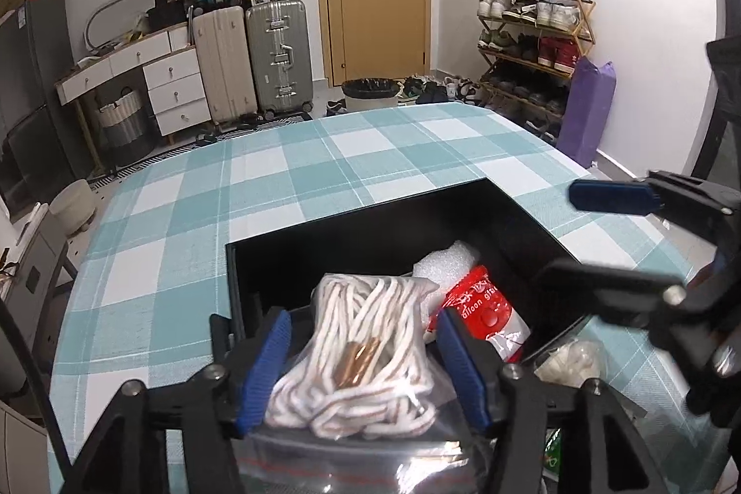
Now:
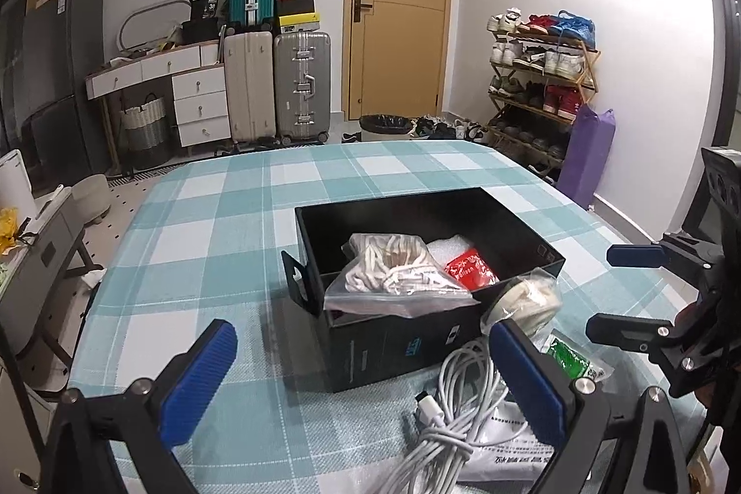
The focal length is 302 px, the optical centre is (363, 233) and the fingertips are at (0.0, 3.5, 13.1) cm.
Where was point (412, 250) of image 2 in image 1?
[395, 326]
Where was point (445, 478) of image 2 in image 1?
out of view
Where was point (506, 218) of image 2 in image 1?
[519, 218]
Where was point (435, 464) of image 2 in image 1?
out of view
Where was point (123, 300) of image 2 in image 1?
[79, 354]
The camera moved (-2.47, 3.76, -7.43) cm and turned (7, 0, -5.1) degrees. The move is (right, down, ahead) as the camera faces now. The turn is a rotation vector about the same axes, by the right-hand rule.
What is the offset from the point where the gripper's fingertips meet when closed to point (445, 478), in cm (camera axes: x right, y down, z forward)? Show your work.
In image 1: out of view, so can't triangulate
Depth by eye ≈ 11.8 cm
Right of the camera ≈ 4.4 cm
Down from the camera ≈ 13.2 cm
Offset = (right, down, depth) - fingertips = (4.4, 13.2, 11.8) - (0.0, 3.5, 13.1) = (4.4, 9.7, -1.3) cm
If I closed now, would that point be between the fingertips? no
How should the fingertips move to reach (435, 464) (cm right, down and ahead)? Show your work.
In image 1: out of view, so can't triangulate
Depth by eye ≈ 12.2 cm
Right of the camera ≈ 3.8 cm
Down from the camera ≈ 12.2 cm
Offset = (right, down, depth) - fingertips = (3.8, 12.2, 12.2) - (0.0, 3.5, 13.1) = (3.8, 8.7, -0.9) cm
If I closed now, would that point be between the fingertips? no
